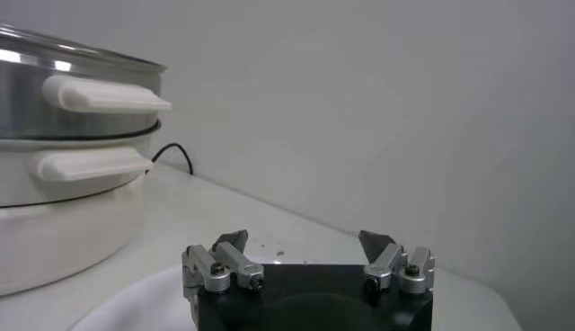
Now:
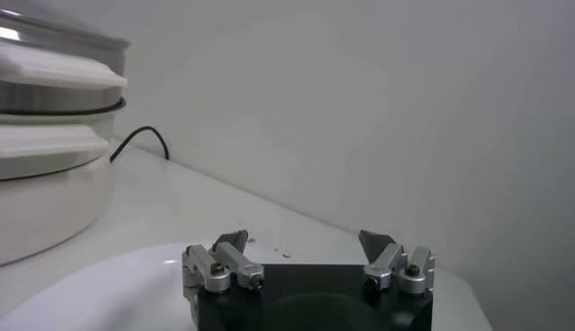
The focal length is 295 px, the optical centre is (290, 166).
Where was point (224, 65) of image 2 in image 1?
[246, 82]
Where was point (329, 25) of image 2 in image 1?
[349, 41]
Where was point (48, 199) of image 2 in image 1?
[97, 217]
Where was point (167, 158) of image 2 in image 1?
[191, 173]
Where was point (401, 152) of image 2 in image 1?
[424, 162]
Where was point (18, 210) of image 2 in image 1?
[72, 228]
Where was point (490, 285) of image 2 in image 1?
[522, 295]
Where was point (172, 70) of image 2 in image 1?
[195, 88]
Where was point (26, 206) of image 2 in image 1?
[79, 225]
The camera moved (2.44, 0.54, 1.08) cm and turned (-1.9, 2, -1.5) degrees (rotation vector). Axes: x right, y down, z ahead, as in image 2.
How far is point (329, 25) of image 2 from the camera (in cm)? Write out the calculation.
Same point in image 1: (349, 41)
Lens distortion: small
Without the rotation = (349, 41) rotated by (1.9, -2, 1.5) degrees = (343, 32)
Parallax in x = 343 - 329 = 14 px
Pixels from centre = 343 - 290 = 53 px
Depth = (focal length * move right - pixels from centre * move ahead) / parallax = (295 * 2.44 - 53 * 1.08) / 14 = (719.8 - 57.24) / 14 = 662.56 / 14 = 47.3 cm
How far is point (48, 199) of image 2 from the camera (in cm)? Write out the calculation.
Same point in image 1: (97, 217)
Lens distortion: small
Without the rotation = (97, 217) rotated by (1.9, -2, 1.5) degrees = (82, 203)
Parallax in x = 82 - 48 = 34 px
Pixels from centre = 82 - 290 = -208 px
Depth = (focal length * move right - pixels from centre * move ahead) / parallax = (295 * 2.44 - (-208) * 1.08) / 34 = (719.8 - (-224.64)) / 34 = 944.44 / 34 = 27.8 cm
